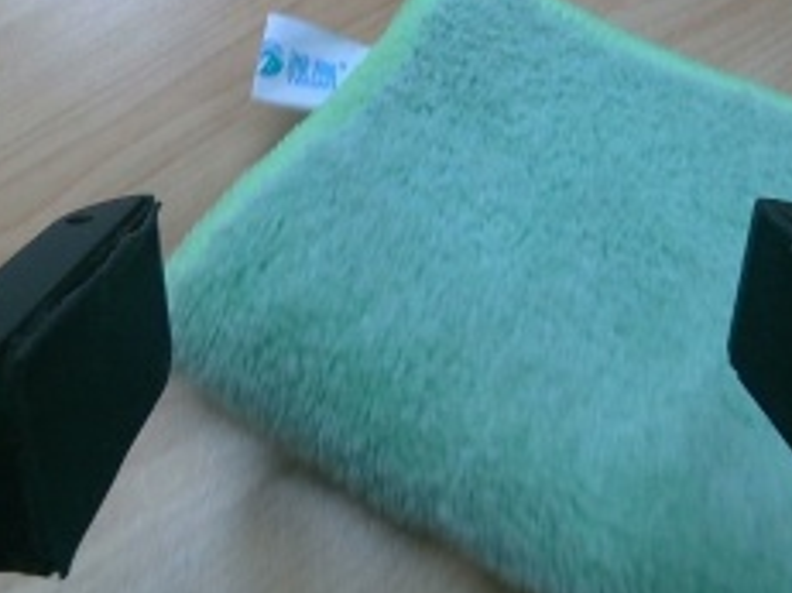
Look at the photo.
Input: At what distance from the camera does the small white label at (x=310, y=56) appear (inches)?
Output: Approximately 6.9 in.
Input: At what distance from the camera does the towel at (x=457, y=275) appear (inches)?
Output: Approximately 6.1 in.
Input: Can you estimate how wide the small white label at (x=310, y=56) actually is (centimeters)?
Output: I'd say 2.0 cm.
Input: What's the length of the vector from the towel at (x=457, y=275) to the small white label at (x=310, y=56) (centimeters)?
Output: Straight line: 6.4 cm.
